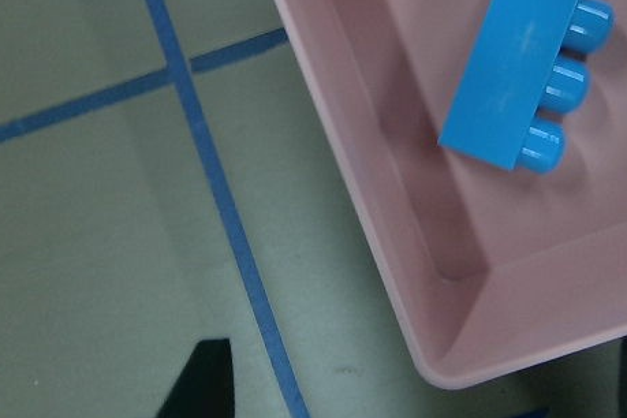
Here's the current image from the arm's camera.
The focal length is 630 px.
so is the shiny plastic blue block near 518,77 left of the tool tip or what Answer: No
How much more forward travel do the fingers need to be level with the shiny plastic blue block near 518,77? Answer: Estimated 0.147 meters.
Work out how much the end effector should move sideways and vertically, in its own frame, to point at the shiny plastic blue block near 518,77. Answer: The gripper should go 0.051 meters right and 0.060 meters up.
